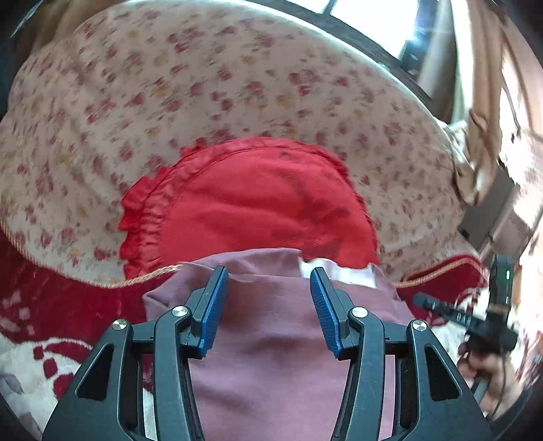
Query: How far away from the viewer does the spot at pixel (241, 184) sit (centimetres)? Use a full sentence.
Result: The camera is separated from the spot at pixel (241, 184) by 24.1 centimetres.
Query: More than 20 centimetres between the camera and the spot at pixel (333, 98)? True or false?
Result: true
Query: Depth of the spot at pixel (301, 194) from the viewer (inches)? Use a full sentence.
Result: The spot at pixel (301, 194) has a depth from the camera of 10.3 inches.
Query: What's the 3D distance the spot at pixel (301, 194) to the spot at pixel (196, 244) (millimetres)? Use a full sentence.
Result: In the real scene, the spot at pixel (301, 194) and the spot at pixel (196, 244) are separated by 140 millimetres, point to point.
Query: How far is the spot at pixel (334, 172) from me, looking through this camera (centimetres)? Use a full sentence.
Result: The spot at pixel (334, 172) appears at a camera distance of 31.2 centimetres.
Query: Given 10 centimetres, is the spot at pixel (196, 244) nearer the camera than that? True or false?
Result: false
